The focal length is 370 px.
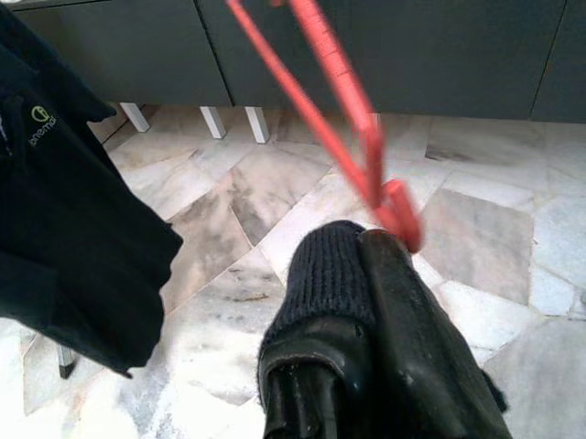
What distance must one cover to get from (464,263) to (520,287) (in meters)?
0.120

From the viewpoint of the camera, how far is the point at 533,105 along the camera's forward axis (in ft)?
2.495

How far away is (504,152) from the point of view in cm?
105.3

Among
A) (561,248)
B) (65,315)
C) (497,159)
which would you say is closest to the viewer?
(65,315)

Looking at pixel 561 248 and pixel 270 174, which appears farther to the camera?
pixel 270 174

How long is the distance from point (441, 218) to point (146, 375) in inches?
32.07

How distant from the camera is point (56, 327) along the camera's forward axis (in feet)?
2.006

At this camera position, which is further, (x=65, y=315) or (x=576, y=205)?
(x=576, y=205)

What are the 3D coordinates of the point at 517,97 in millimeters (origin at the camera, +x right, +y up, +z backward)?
(467, 244, -759)

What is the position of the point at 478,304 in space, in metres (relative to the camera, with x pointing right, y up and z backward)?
(0.399, -0.193, -0.786)

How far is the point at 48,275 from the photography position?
594 mm

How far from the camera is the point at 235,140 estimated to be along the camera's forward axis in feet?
4.541

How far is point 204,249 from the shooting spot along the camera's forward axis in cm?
105.3

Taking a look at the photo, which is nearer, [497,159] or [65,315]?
[65,315]

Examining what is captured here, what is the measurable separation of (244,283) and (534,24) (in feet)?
2.679

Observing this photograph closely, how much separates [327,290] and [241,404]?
796mm

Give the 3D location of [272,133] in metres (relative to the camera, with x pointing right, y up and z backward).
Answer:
(-0.077, 0.303, -1.368)

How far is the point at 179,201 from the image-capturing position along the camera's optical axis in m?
1.217

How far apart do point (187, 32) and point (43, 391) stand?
96.6 cm

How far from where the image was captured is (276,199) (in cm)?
112.7

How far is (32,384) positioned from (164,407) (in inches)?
14.75

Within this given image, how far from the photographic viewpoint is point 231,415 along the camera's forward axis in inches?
29.32

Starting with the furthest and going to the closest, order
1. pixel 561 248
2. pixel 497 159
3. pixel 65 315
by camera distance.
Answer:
pixel 497 159, pixel 561 248, pixel 65 315
